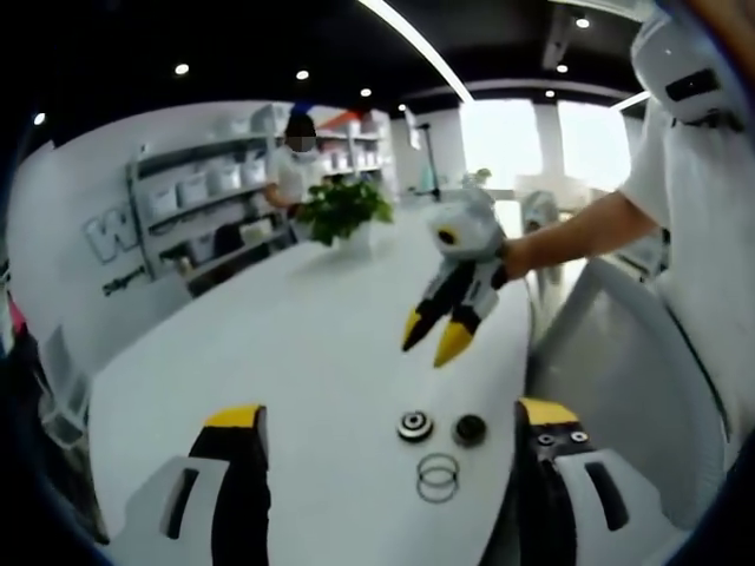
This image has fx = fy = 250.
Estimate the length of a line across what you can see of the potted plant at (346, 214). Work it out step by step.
Physical span ≈ 35.8 cm
Opposite edges: (297, 214), (392, 214)
Span in pixels = 392 - 297 = 95 px
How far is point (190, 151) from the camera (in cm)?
144.6
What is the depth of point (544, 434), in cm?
6.9
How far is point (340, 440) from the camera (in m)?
0.276
